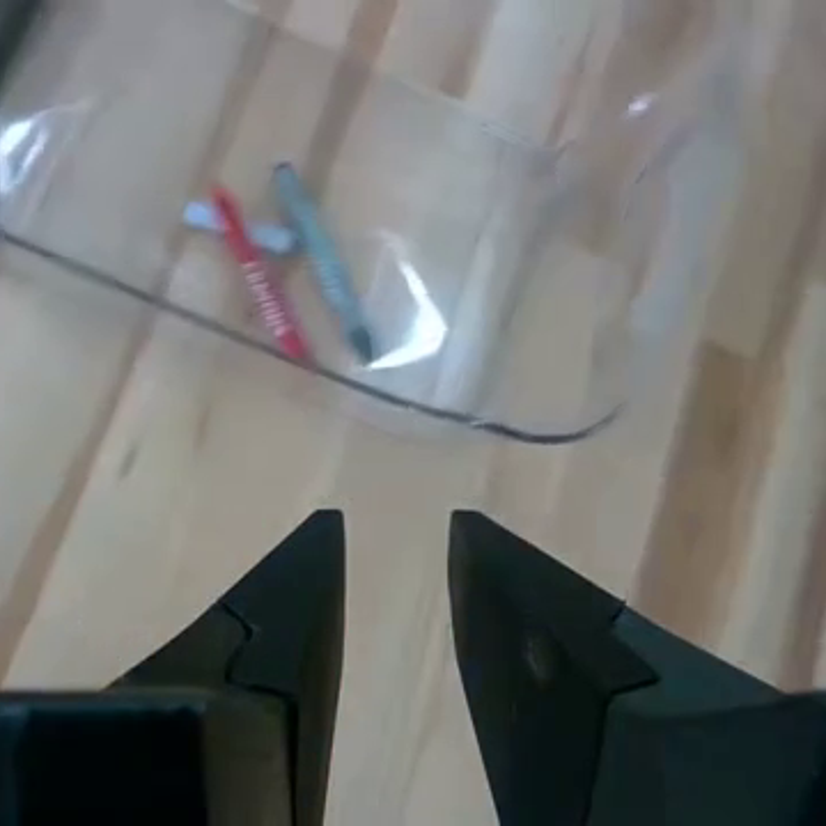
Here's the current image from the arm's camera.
Given the gripper's current pointing direction, how far ahead of the fingertips is the red crayon? Answer: It's 0.202 metres.
How much distance separates the camera from the blue pen? Answer: Approximately 0.307 metres.
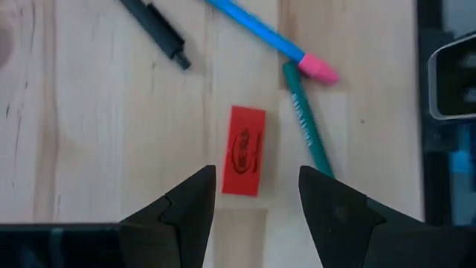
Given the gripper's current pointing direction, how far ahead of the fingertips is the red eraser seen at (242,172)? Answer: It's 0.025 metres.
How much distance separates the camera from the pink eraser seen at (313,66)? Answer: Approximately 0.141 metres.
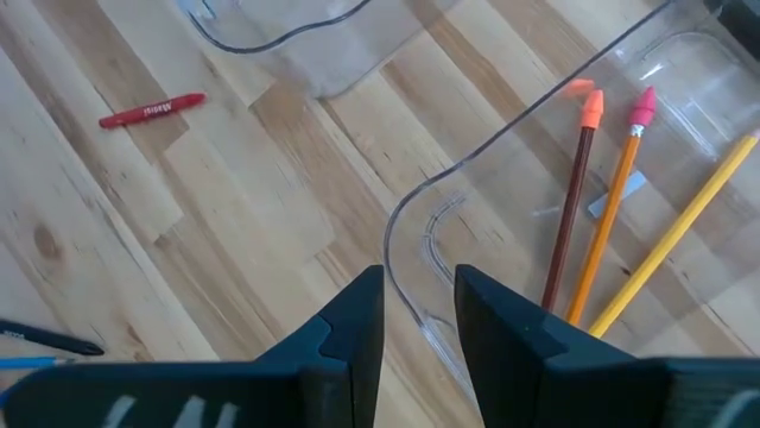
Given the gripper's current pointing direction, how far ahead of the fingertips is the black pen? Answer: It's 0.157 metres.
How much distance separates the camera from the red crayon? Answer: Approximately 0.298 metres.
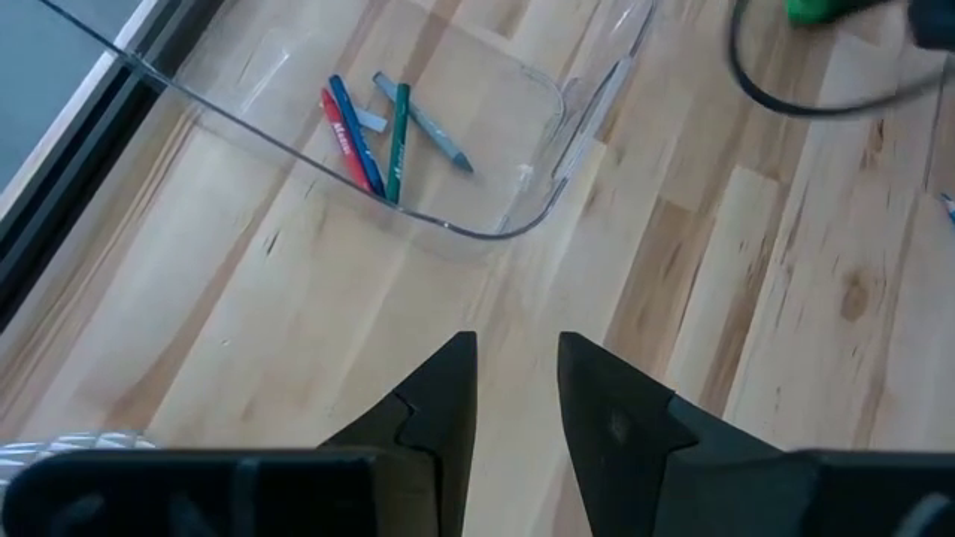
Given the gripper's current pointing direction, how far ahead of the fingertips is the red crayon seen at (352,163)? Answer: It's 0.209 metres.
How much distance separates the camera from the teal crayon seen at (399,134)? Answer: Approximately 0.306 metres.
